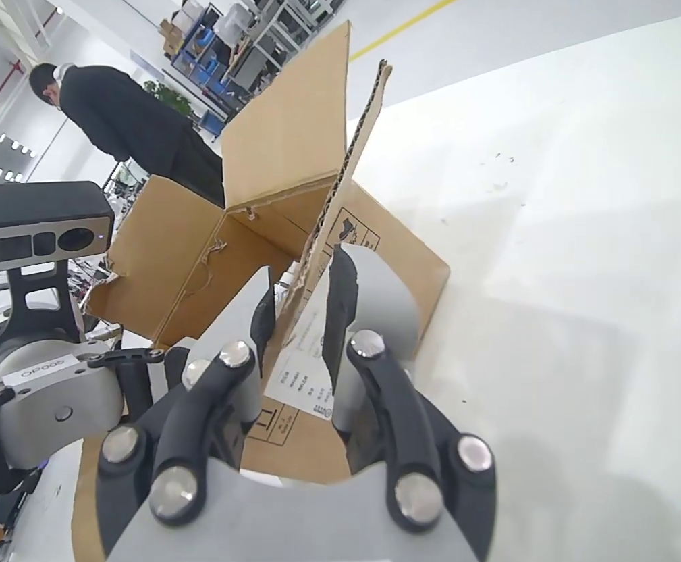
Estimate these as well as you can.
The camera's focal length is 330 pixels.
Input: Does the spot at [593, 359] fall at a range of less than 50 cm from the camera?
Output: Yes
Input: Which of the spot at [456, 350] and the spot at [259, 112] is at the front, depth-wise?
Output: The spot at [456, 350]
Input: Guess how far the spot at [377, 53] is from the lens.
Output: Roughly 241.8 cm
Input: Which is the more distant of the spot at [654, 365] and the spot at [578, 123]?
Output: The spot at [578, 123]
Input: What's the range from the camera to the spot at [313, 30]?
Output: Roughly 427.7 cm
